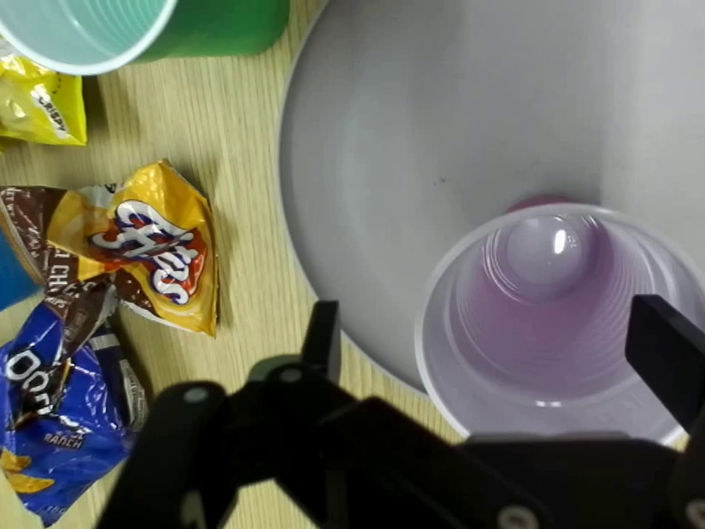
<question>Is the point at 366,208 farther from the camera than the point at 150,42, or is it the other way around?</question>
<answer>the point at 366,208</answer>
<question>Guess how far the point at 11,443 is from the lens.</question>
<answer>around 0.35 m</answer>
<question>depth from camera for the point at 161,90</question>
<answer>around 0.33 m</answer>
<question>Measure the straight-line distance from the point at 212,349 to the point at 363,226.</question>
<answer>around 0.14 m</answer>
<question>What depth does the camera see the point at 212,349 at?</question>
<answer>around 0.36 m</answer>
